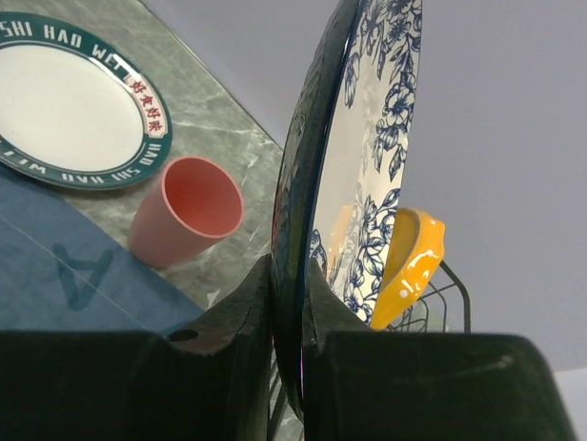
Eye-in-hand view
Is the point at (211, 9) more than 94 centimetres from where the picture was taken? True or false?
False
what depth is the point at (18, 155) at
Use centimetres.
About 32.1 centimetres
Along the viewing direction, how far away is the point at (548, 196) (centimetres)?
About 52.4 centimetres
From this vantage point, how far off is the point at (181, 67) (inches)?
About 20.8 inches
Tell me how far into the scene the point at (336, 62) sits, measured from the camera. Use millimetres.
About 97 millimetres
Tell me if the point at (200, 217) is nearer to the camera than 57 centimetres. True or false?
True
